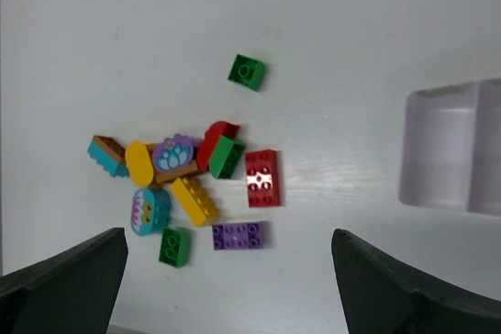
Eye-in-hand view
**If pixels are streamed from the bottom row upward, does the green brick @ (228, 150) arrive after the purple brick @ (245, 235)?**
yes

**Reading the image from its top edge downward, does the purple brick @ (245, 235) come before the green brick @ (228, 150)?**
no

